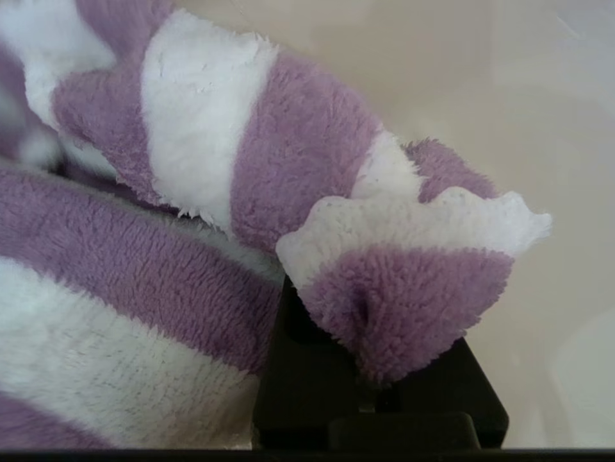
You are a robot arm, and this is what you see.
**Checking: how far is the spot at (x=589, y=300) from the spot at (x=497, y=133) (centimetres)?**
7.9 centimetres

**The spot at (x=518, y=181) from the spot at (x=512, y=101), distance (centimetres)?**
3.3 centimetres

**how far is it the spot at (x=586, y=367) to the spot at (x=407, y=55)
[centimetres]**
14.9 centimetres

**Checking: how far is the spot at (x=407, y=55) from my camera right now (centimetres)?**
17.6 centimetres

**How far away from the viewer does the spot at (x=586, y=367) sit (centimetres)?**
16.7 centimetres

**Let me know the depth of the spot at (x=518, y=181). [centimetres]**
17.2 centimetres

